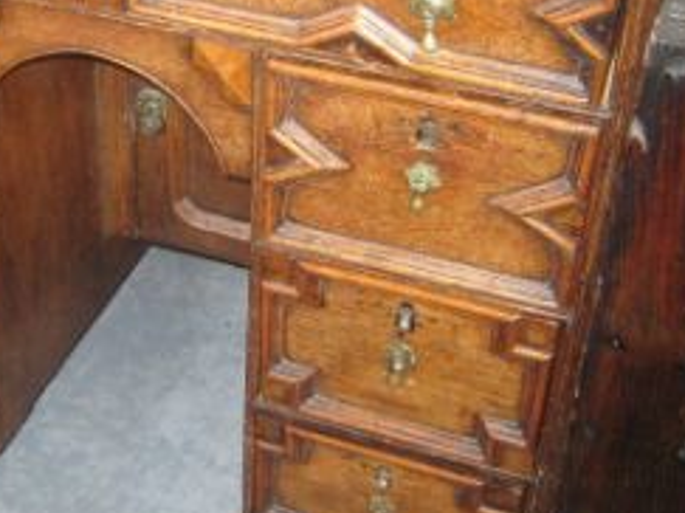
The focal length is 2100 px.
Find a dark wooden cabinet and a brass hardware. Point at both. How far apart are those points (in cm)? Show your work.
Dark wooden cabinet: at (204, 111), depth: about 189.2 cm
Brass hardware: at (401, 348), depth: about 195.0 cm
Offset in the image plane: about 28.7 cm
Depth offset = 195.0 - 189.2 = 5.8 cm
Total distance = sqrt(offset in the image plane^2 + depth offset^2) = sqrt(28.7^2 + 5.8^2) = 29.3 cm
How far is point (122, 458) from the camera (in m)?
2.54
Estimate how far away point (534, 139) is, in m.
1.76
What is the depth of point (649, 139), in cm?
168.1
